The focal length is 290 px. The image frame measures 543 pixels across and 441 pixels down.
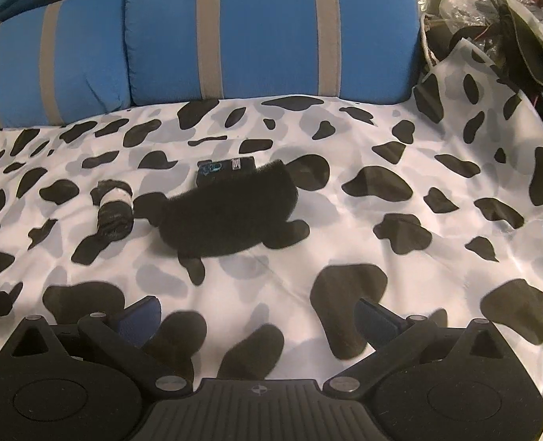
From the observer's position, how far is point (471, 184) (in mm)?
343

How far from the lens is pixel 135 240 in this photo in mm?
306

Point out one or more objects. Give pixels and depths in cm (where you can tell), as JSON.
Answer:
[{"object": "block", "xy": [229, 218], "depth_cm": 26.5}, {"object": "sock", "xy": [115, 210], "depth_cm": 29.5}, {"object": "box", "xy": [223, 169]}]

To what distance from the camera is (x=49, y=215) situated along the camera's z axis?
34.0cm

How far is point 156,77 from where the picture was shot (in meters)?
0.51

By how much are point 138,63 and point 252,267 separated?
1.613ft

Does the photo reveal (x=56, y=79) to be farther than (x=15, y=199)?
Yes

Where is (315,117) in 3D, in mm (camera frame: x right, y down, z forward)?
(69, -160, 440)

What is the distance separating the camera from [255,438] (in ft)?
0.14

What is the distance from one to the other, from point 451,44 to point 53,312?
71.4cm

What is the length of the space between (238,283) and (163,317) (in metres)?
0.07

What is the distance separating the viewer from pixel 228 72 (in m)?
0.49

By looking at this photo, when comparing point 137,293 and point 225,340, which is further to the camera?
point 137,293

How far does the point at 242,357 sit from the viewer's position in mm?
213

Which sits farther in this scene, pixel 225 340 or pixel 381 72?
pixel 381 72

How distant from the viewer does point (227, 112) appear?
500 millimetres

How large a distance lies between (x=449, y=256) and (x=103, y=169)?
47.8cm

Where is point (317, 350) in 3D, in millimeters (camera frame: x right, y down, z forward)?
(37, 102, 215)
